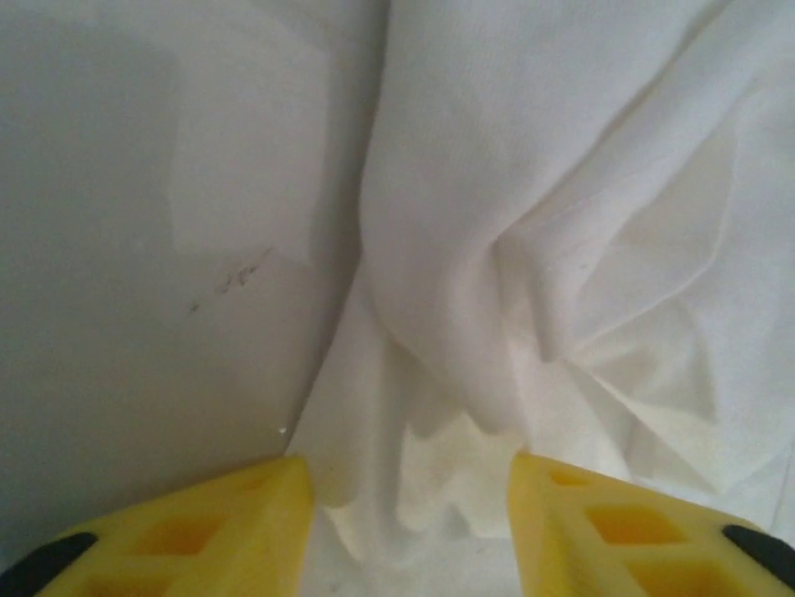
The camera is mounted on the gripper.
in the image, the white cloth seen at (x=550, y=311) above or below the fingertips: Above.
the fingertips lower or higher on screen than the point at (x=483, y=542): Higher.
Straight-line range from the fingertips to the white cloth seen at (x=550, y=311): 42 mm.
